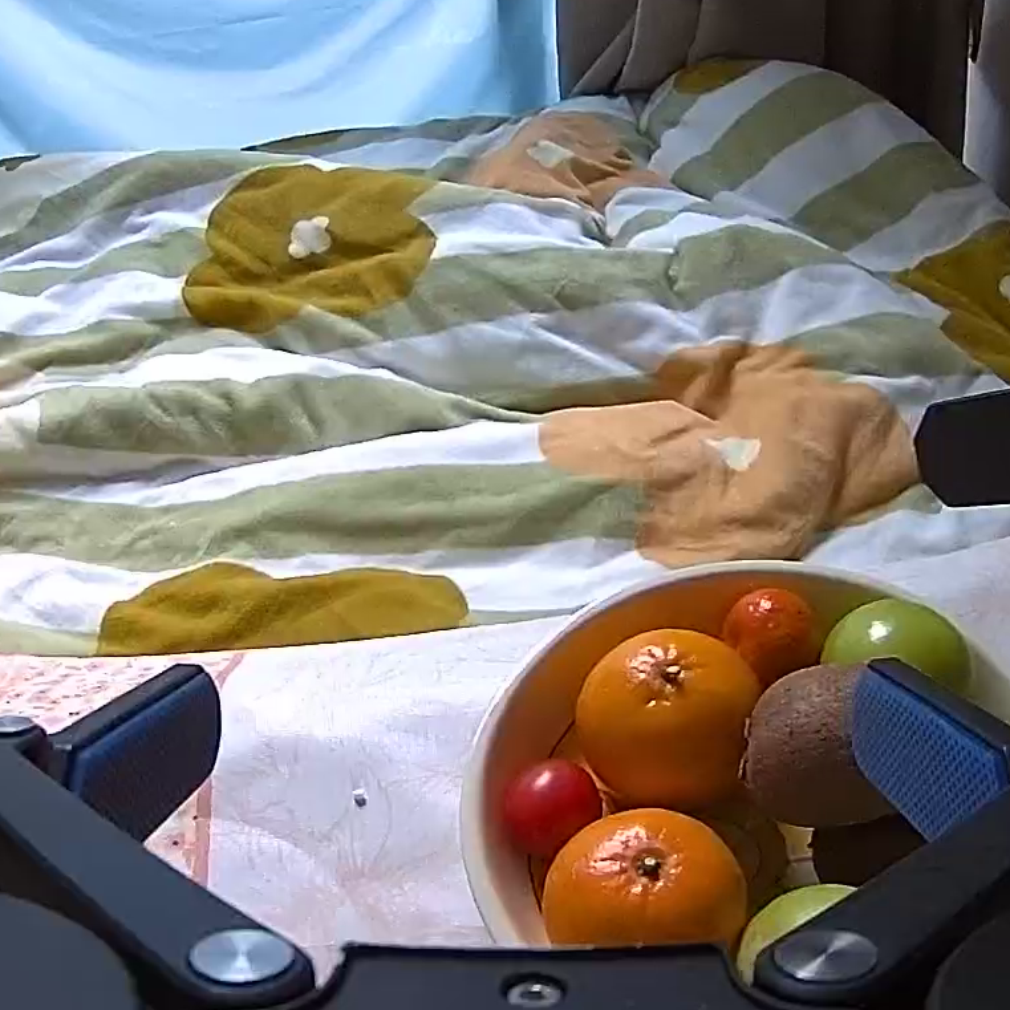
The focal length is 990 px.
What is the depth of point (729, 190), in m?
1.099
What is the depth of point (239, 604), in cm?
65.3
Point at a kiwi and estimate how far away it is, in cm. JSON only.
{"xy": [803, 746], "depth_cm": 26.5}
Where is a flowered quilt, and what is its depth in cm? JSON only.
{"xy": [286, 349], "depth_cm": 87.2}
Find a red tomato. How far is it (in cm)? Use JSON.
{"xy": [550, 804], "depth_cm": 29.6}
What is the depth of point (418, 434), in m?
0.766
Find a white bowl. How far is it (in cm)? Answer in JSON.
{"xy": [486, 761], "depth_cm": 30.8}
